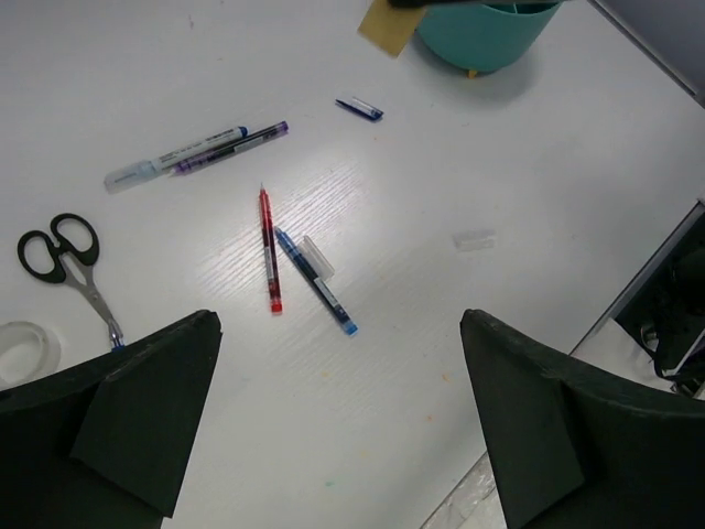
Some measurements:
Operator: As the camera sees it, are both 'the gripper isn't left of the scissors' and 'the scissors isn't right of the gripper' true?
A. no B. yes
Robot: B. yes
Operator: If the robot shifts sideways to the camera's left, does it go toward or away from the scissors?
A. toward B. away from
Robot: A. toward
